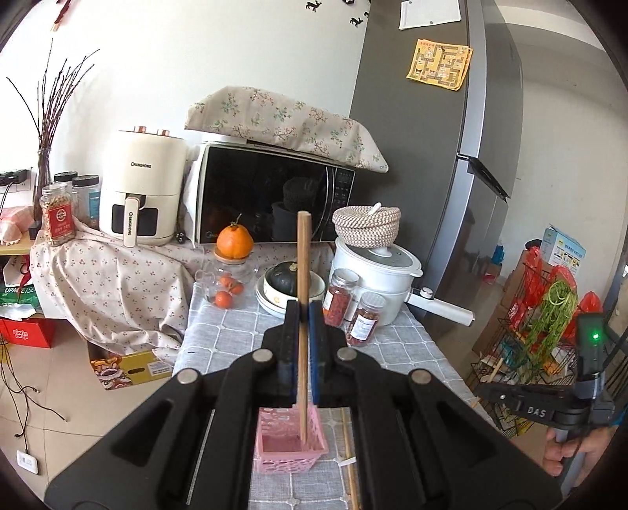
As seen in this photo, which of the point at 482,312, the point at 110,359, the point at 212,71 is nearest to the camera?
the point at 110,359

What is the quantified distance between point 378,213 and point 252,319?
1.224 ft

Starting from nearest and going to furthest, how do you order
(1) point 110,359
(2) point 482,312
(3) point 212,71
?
(1) point 110,359 < (3) point 212,71 < (2) point 482,312

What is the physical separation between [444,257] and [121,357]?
98.8 centimetres

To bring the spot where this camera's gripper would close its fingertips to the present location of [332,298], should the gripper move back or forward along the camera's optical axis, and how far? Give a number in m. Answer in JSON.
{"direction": "forward", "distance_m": 0.385}

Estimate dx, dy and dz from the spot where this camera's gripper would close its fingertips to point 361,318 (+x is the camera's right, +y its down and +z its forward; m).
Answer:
(0.124, 0.117, 0.358)

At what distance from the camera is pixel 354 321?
50.9 centimetres

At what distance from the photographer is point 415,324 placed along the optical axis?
621mm

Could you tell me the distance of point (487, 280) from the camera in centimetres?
207.1

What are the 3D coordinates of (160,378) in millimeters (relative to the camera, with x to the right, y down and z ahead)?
(-442, 408, 571)

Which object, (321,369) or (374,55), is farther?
(374,55)

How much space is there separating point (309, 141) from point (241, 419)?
62.6 centimetres

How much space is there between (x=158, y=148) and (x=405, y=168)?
75.6cm

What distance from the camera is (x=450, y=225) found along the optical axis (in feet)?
2.069

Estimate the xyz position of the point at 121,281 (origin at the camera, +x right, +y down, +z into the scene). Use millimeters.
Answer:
(-443, 85, 462)

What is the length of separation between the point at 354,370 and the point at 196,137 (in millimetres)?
765

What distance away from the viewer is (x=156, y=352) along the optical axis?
1.779ft

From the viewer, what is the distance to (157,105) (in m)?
0.593

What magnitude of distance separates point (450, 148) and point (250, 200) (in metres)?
0.618

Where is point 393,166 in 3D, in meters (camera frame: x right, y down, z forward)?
(0.324, -0.290, 0.796)

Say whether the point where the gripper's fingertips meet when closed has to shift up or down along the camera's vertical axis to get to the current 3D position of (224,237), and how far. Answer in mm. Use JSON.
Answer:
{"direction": "up", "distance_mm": 55}

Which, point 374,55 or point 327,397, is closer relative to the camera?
point 327,397

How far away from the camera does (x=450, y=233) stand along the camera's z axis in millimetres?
631

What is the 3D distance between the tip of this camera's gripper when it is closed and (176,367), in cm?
37.1

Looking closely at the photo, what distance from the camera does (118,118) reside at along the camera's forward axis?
0.534 m

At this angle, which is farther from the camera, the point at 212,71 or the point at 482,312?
the point at 482,312

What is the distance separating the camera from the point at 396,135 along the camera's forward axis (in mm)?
765
